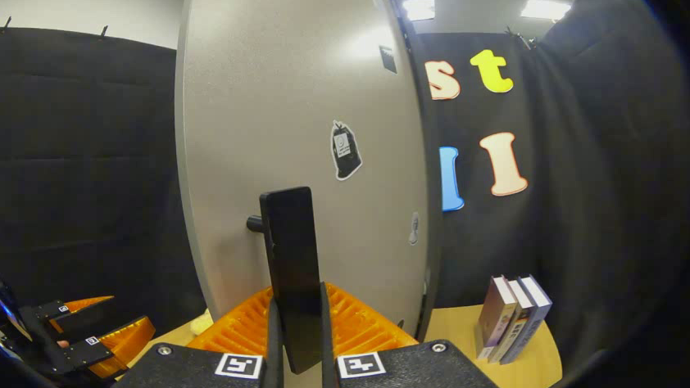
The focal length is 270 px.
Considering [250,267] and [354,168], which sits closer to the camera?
[250,267]

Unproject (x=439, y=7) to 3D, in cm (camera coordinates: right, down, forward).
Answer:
(108.5, -204.9, 184.9)

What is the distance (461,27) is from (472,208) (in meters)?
2.59

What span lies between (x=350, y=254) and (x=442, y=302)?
0.96 metres

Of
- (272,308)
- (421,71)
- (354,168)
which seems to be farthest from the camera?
(421,71)

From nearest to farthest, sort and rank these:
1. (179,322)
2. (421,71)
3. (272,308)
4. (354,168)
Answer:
(272,308) → (354,168) → (421,71) → (179,322)

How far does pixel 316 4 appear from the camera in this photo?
0.658ft

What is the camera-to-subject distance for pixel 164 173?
0.82 metres

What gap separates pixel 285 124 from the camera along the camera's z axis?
0.581 ft

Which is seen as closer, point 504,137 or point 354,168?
point 354,168

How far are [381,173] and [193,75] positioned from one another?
0.23 meters

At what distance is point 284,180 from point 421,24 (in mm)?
2942

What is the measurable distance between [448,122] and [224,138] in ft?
3.44

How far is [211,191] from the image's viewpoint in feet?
0.43

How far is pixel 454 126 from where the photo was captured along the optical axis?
3.261 ft

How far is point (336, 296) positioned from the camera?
0.492ft

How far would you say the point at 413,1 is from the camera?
1778mm

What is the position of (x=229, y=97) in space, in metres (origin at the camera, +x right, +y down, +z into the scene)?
(-0.070, -0.068, 0.139)

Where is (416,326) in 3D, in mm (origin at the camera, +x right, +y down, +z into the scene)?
(150, 293, 434)

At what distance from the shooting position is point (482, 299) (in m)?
0.92

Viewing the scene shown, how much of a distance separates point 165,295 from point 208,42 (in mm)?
1134

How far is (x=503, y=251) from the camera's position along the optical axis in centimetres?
91.0
